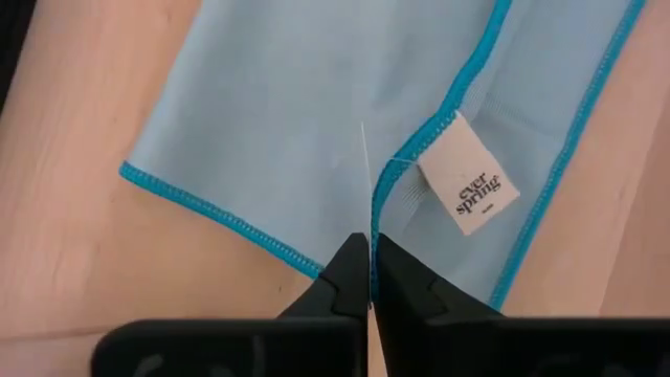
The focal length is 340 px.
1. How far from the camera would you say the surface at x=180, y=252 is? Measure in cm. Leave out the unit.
16.0
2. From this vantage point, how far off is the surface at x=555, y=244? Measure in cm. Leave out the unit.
15.7
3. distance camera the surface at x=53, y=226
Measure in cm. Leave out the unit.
16.1
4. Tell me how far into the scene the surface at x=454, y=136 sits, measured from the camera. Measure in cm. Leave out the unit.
15.1
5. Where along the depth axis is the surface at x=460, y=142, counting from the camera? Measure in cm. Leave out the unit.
15.0
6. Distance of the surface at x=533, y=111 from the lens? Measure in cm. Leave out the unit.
15.8
